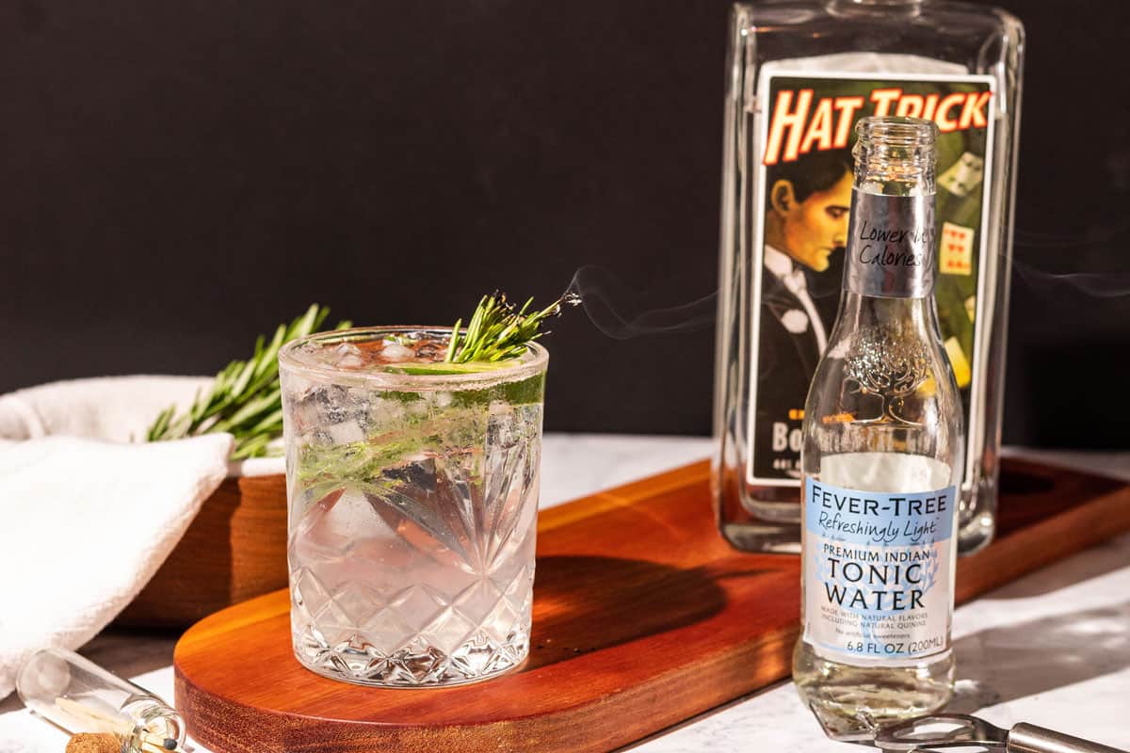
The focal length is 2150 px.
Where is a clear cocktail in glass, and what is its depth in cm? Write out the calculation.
Pixel: (411, 507)
Endpoints: (401, 328), (418, 683)
Span in the image = sqrt((418 - 401)^2 + (683 - 328)^2) = 355 px
True span ≈ 10.0 cm
Distance = focal length * true span / span in the image = 2150 * 10.0 / 355 = 60.6 cm
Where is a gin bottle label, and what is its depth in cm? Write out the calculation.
Pixel: (820, 237)
Endpoints: (786, 485), (902, 78)
Span in the image = sqrt((902 - 786)^2 + (485 - 78)^2) = 423 px
True span ≈ 14.0 cm
Distance = focal length * true span / span in the image = 2150 * 14.0 / 423 = 71.2 cm
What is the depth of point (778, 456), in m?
0.727
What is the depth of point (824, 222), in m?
0.710
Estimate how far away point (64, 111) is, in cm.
90.1
